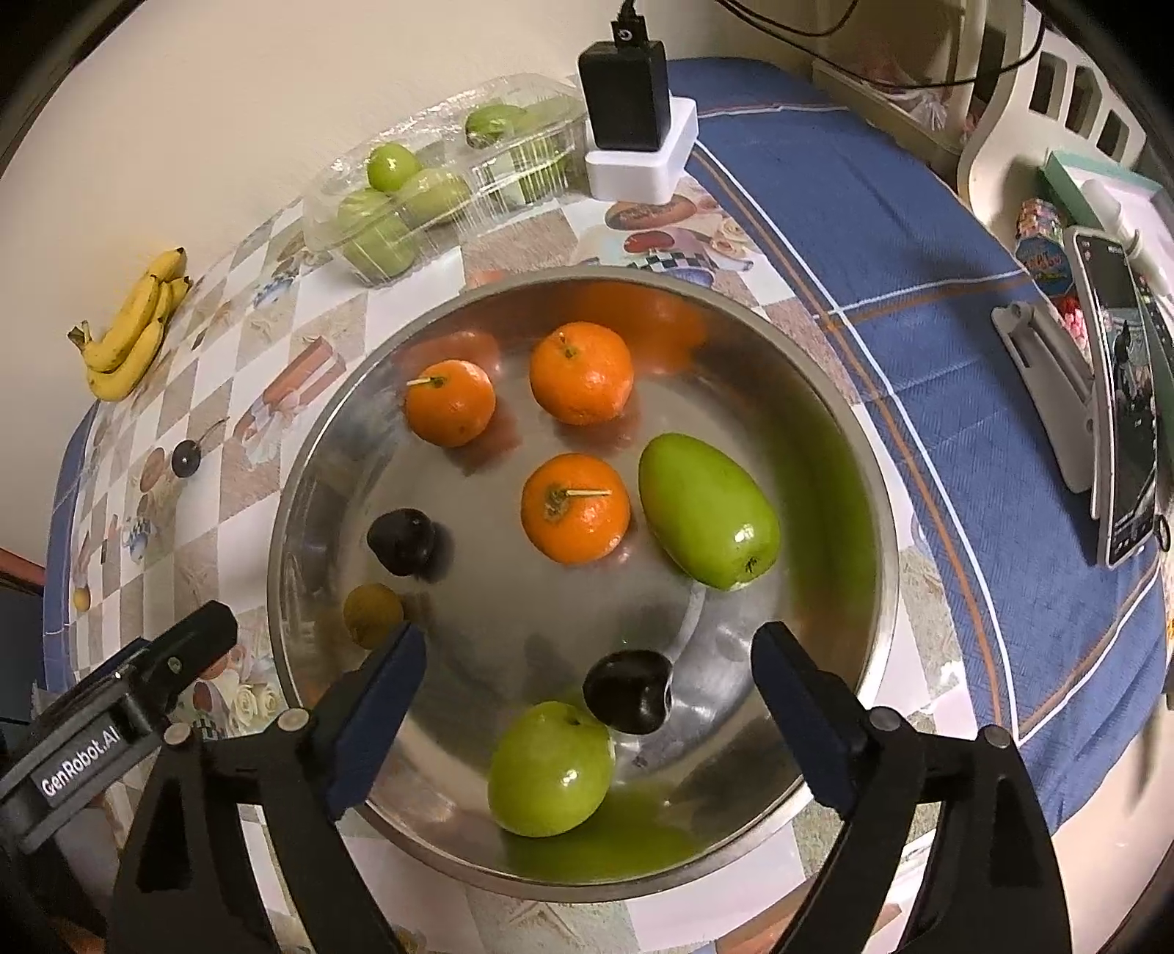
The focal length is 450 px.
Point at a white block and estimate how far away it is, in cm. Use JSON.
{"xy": [632, 175], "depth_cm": 20.2}
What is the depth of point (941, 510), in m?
0.142
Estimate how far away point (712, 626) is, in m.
0.150
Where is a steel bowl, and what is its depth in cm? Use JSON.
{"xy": [280, 544], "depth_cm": 15.9}
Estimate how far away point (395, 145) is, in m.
0.222
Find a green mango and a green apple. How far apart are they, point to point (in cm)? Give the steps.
Green mango: at (704, 509), depth ≈ 12.9 cm
Green apple: at (551, 767), depth ≈ 11.3 cm
Gap across the image ≈ 8.6 cm
Depth gap = 12.9 − 11.3 = 1.6 cm
Distance = √(gap across the image² + depth gap²) = √(8.6² + 1.6²) = 8.7 cm
